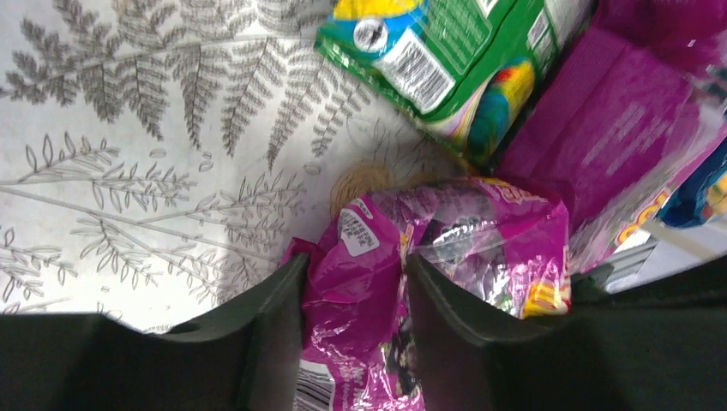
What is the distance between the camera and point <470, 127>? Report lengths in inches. 6.8 inches
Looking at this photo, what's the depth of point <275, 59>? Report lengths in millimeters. 133 millimeters
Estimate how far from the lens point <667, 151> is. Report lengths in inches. 6.7 inches
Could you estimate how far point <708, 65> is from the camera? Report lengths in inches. 6.6 inches
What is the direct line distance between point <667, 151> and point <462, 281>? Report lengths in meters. 0.120 meters
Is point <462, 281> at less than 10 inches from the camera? yes
